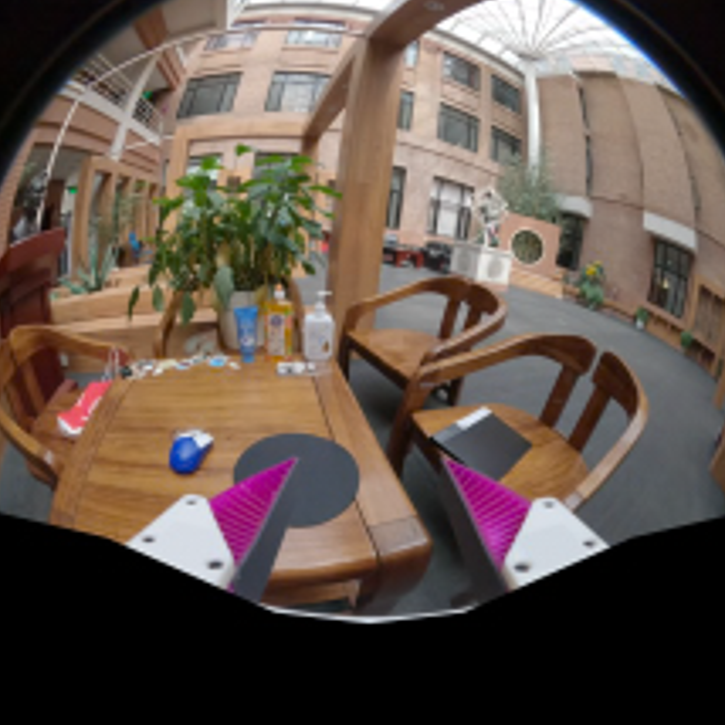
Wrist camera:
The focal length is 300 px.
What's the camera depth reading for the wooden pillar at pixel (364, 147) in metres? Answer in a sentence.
The distance between the camera and the wooden pillar at pixel (364, 147) comes out to 1.484 meters.
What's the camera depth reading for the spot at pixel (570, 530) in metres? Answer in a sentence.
The distance from the camera to the spot at pixel (570, 530) is 0.071 meters.
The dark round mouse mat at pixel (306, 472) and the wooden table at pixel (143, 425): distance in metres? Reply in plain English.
Straight-line distance, the dark round mouse mat at pixel (306, 472) to the wooden table at pixel (143, 425): 0.375 meters.
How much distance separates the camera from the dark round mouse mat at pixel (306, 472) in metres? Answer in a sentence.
The distance between the camera and the dark round mouse mat at pixel (306, 472) comes out to 0.467 meters.
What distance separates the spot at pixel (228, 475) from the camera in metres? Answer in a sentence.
The spot at pixel (228, 475) is at a depth of 0.434 meters.
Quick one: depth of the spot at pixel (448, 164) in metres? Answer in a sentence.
Measured from the camera, the spot at pixel (448, 164) is 6.736 meters away.
